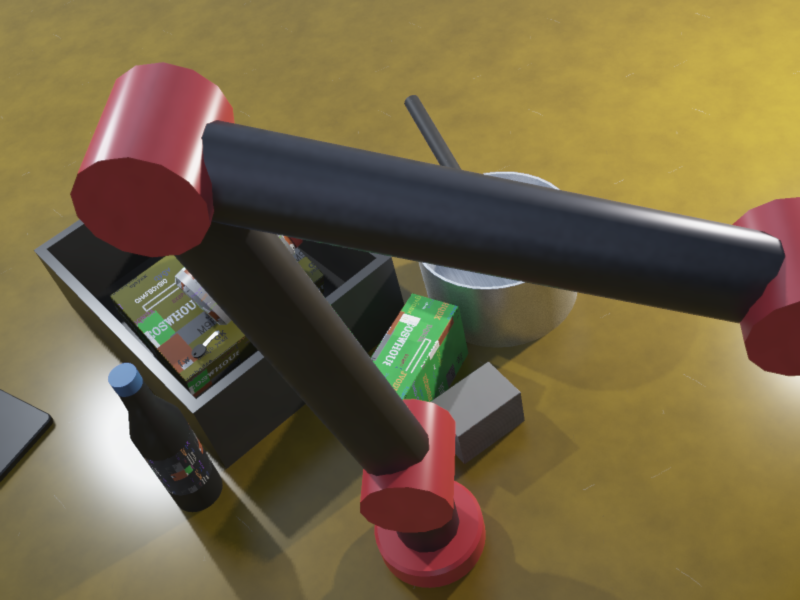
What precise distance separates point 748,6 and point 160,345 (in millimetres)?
1080

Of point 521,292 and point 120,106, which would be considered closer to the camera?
point 120,106

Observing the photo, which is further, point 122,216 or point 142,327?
point 142,327

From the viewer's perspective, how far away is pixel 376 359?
3.602 ft

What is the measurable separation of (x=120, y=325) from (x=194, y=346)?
92mm

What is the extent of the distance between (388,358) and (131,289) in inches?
14.10

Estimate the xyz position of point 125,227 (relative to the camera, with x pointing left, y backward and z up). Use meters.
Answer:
(0.180, -0.628, 0.047)

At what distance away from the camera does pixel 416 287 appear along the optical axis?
1285 millimetres

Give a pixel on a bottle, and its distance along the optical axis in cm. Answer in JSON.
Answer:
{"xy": [166, 442], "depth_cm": 101.5}

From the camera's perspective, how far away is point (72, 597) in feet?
3.52

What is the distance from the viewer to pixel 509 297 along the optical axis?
112.0cm

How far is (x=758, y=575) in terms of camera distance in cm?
95.2

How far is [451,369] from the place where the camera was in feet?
3.80

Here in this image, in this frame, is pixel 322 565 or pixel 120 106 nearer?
pixel 120 106

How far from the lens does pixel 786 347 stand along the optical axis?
67.2 cm

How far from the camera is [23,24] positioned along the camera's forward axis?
1.95 meters

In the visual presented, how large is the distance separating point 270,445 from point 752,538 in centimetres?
55.2

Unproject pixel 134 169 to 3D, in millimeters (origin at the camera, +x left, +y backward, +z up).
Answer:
(163, -588, 80)
